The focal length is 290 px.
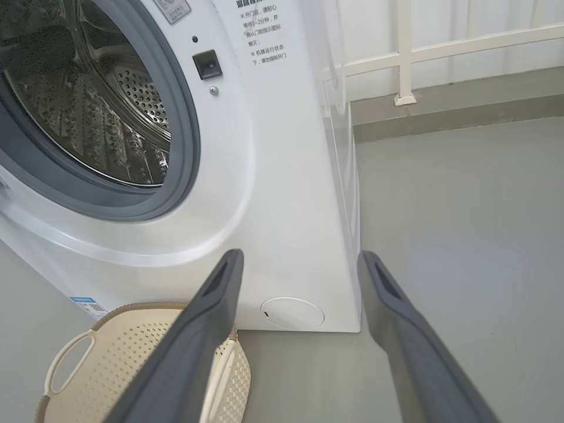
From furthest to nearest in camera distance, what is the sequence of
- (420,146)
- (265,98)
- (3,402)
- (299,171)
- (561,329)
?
(420,146) → (3,402) → (561,329) → (299,171) → (265,98)

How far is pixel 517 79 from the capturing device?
90.6 centimetres

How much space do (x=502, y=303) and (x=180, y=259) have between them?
1.748 ft

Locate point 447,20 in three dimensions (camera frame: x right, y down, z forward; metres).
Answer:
(0.504, -0.580, 0.828)

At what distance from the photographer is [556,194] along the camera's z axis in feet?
1.956

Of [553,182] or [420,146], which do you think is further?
[420,146]

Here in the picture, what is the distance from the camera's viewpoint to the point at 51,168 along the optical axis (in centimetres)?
43.1

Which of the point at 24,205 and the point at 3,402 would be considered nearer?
the point at 24,205

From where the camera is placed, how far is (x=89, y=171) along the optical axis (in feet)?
1.572

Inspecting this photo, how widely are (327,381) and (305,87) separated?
17.25 inches

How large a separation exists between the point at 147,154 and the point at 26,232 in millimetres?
289

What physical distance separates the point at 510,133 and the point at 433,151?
229mm

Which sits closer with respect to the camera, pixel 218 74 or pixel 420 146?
pixel 218 74

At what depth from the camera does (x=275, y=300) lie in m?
0.453

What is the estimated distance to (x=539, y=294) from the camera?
453 millimetres

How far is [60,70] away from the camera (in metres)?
0.555

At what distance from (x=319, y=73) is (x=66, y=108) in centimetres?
56.6

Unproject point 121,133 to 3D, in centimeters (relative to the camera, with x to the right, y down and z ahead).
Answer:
(-36.8, -18.0, 66.0)

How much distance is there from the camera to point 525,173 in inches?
26.51

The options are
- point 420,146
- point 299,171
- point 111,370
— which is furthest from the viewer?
point 420,146

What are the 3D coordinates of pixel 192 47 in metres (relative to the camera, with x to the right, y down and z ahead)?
(-0.079, -0.146, 0.253)

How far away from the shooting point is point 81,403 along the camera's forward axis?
0.456 metres

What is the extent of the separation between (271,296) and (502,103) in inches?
35.80
